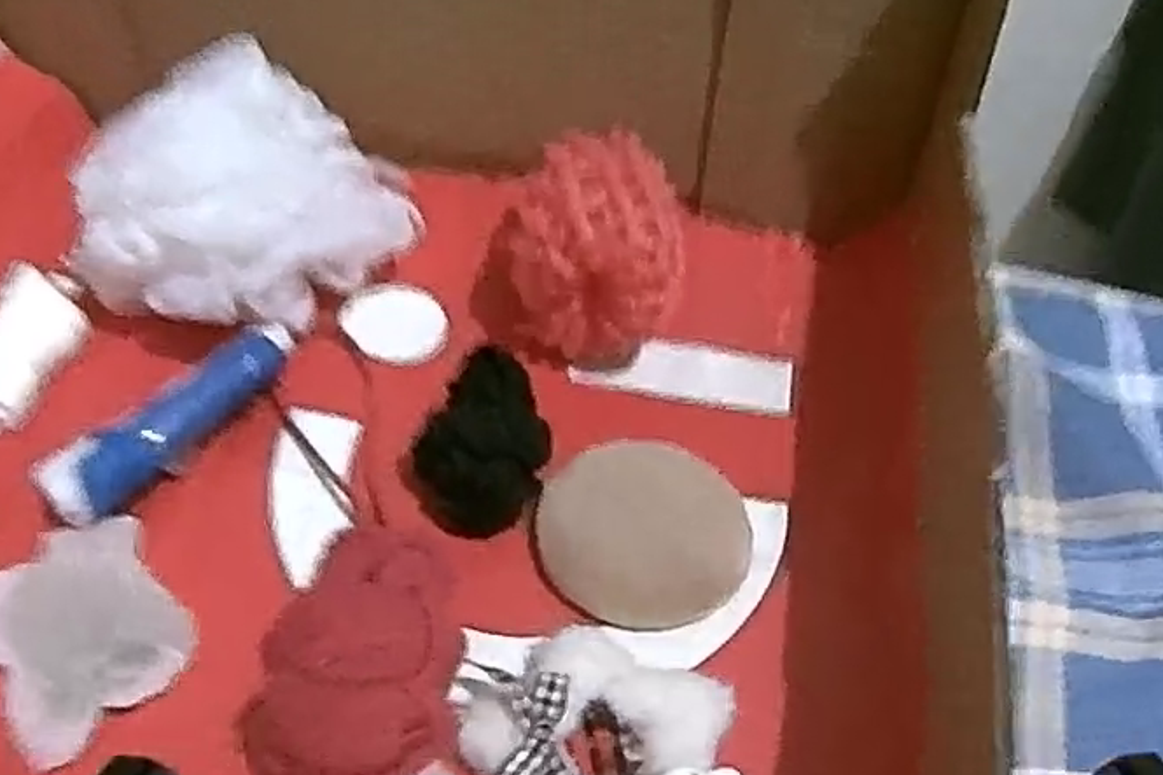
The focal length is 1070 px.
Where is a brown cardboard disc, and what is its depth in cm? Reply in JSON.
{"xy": [642, 536], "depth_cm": 26.5}
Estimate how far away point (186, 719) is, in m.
0.226
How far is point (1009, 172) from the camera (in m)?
1.297
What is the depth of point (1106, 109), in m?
1.181
